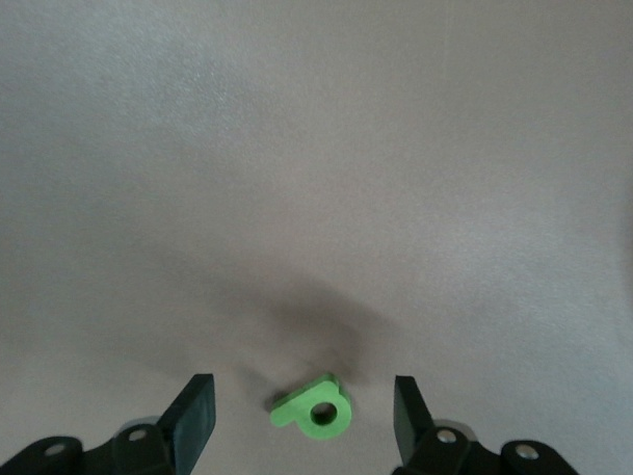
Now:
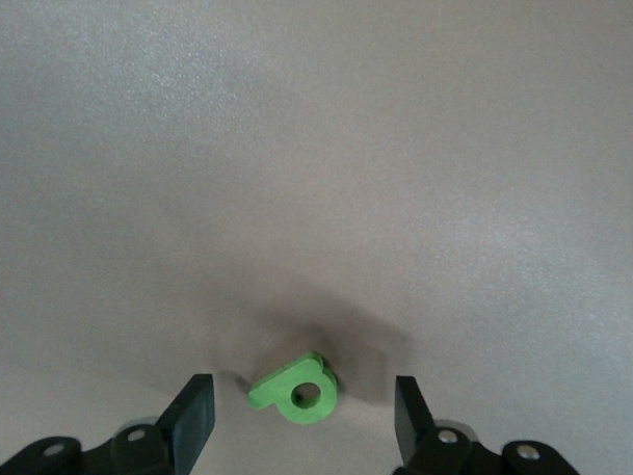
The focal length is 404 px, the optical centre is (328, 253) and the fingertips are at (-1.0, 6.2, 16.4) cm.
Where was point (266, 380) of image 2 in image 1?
[287, 400]
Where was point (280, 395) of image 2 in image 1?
[300, 413]
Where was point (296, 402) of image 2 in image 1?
[315, 420]
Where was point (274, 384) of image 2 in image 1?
[295, 403]
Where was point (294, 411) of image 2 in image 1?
[313, 427]
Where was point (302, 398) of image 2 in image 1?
[320, 416]
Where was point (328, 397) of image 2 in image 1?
[344, 415]
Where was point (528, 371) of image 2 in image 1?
[524, 368]
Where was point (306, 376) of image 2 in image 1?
[323, 396]
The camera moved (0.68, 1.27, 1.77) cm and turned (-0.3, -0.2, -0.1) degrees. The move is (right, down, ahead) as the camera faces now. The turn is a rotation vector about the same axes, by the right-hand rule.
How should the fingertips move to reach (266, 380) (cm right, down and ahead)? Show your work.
In image 1: (287, 400)
Lens distortion: small
Corrected for the turn = (287, 400) rotated by (0.3, 0.2, 0.1) degrees = (288, 397)
Disparity in x = 288 − 266 = 22 px
Pixels from centre = 288 − 328 = -40 px
Depth = (focal length × move right − pixels from centre × move ahead) ÷ disparity = (404 × 0.68 − (-40) × 1.77) ÷ 22 = (274.72 − (-70.8)) ÷ 22 = 345.52 ÷ 22 = 15.7 cm
Right of the camera = (x − centre x) × depth ÷ focal length = (266 − 328) × 15.7 ÷ 404 = -2.4 cm
Down from the camera = (y − centre y) × depth ÷ focal length = (380 − 253) × 15.7 ÷ 404 = 4.9 cm
From the fingertips = (right, down, depth) − fingertips = (-2.4, 4.9, 15.7) − (-1.0, 6.2, 16.4) = (-1.4, -1.3, -0.7) cm
Between the fingers? maybe
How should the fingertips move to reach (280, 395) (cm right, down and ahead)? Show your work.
In image 1: (300, 413)
Lens distortion: small
Corrected for the turn = (300, 413) rotated by (0.3, 0.2, 0.1) degrees = (301, 410)
Disparity in x = 301 − 280 = 21 px
Pixels from centre = 301 − 328 = -27 px
Depth = (focal length × move right − pixels from centre × move ahead) ÷ disparity = (404 × 0.68 − (-27) × 1.77) ÷ 21 = (274.72 − (-47.79)) ÷ 21 = 322.51 ÷ 21 = 15.4 cm
Right of the camera = (x − centre x) × depth ÷ focal length = (280 − 328) × 15.4 ÷ 404 = -1.8 cm
Down from the camera = (y − centre y) × depth ÷ focal length = (395 − 253) × 15.4 ÷ 404 = 5.4 cm
From the fingertips = (right, down, depth) − fingertips = (-1.8, 5.4, 15.4) − (-1.0, 6.2, 16.4) = (-0.8, -0.8, -1.0) cm
Between the fingers? yes
